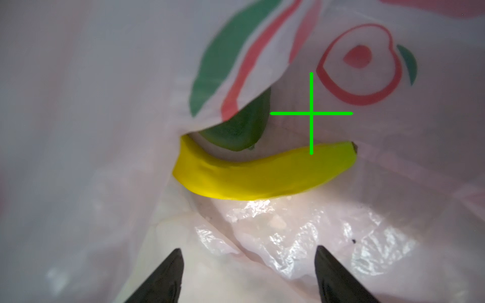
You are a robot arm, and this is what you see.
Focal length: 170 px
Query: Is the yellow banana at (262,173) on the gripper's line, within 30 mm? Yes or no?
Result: yes
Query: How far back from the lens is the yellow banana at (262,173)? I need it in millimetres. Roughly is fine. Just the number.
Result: 139
